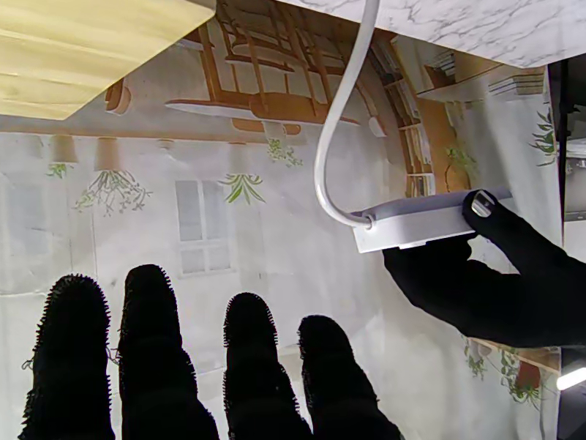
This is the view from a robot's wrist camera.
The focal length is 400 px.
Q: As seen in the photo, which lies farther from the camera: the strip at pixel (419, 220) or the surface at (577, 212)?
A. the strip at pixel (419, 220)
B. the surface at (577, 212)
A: B.
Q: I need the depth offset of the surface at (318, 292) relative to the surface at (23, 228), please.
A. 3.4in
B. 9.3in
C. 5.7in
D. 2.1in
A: B.
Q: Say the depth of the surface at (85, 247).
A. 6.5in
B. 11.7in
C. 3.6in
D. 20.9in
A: D.
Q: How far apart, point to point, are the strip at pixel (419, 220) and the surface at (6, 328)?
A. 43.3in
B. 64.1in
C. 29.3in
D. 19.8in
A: D.
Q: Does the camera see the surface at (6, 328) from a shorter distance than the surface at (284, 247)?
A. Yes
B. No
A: A.
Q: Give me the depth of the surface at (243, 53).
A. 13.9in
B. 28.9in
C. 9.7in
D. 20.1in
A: B.
